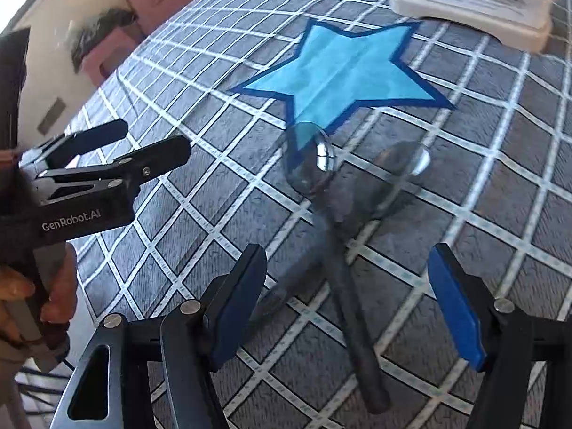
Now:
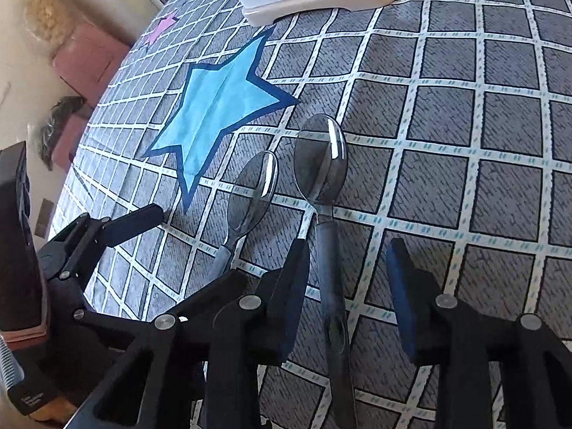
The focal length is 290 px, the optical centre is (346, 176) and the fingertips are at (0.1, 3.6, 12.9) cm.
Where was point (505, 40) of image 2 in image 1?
out of view
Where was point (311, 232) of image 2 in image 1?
[459, 240]
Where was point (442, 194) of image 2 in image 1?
[569, 237]
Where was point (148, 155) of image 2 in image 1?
[240, 92]
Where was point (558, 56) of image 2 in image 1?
out of view
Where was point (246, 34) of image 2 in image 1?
[385, 16]
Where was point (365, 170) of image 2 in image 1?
[515, 196]
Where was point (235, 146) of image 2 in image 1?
[376, 124]
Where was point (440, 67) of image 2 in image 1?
out of view
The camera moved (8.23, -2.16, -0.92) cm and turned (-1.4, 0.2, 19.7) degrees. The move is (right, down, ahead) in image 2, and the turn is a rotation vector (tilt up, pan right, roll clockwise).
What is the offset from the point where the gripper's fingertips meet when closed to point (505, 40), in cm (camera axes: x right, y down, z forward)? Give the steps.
Same point in image 1: out of view, so can't triangulate
Depth by eye ≈ 15.1 cm
Right of the camera ≈ 10.3 cm
Down from the camera ≈ -8.7 cm
Offset = (right, down, depth) - fingertips = (10.3, -8.7, 15.1) - (0.1, 3.6, 12.9) = (10.2, -12.3, 2.2) cm
Between the fingers? no
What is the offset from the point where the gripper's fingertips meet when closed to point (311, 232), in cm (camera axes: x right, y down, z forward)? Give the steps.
Same point in image 1: (459, 240)
Lens distortion: small
Corrected for the turn = (459, 240) rotated by (1.4, -0.2, -19.7) degrees = (471, 191)
Shift in x = 471 - 311 = 160 px
Pixels from centre = 471 - 346 = 125 px
Depth = (focal length × move right - pixels from centre × move ahead) / shift = (290 × 8.23 - 125 × (-0.92)) / 160 = (2386.7 - (-115)) / 160 = 2501.7 / 160 = 15.6 cm
Right of the camera = (x - centre x) × depth / focal length = (311 - 346) × 15.6 / 290 = -1.9 cm
Down from the camera = (y - centre y) × depth / focal length = (232 - 176) × 15.6 / 290 = 3.0 cm
Offset = (right, down, depth) - fingertips = (-1.9, 3.0, 15.6) - (0.1, 3.6, 12.9) = (-2.0, -0.6, 2.7) cm
Between the fingers? no
